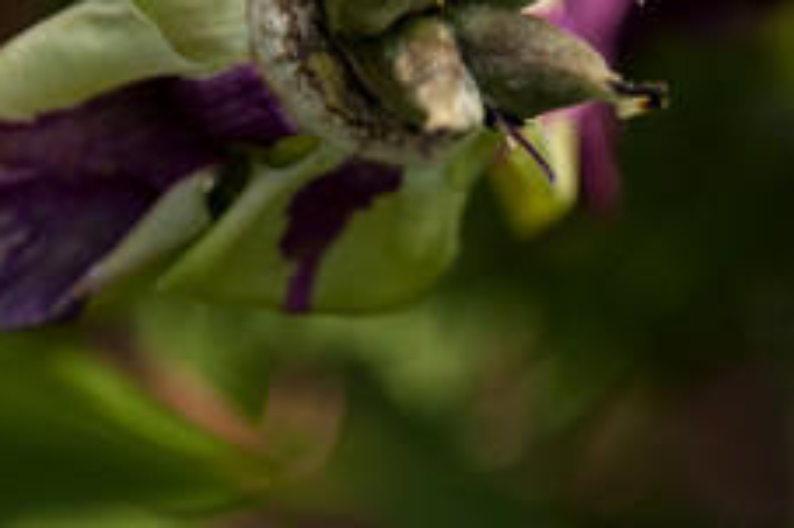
Question: Ignore everything else; how wide is the green sepal at <358, 253>? Use inches.
Answer: 0.7

Question: What's the biggest dimension of the green sepal at <358, 253>? Use inches.
Answer: 1.4

Question: Please work out how wide the seed pod at <540, 64> is. Use inches.
Answer: 0.4

